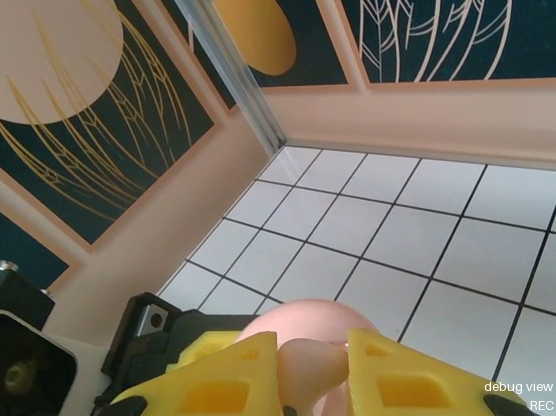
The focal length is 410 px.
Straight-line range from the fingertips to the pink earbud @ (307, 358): 1.0 centimeters.
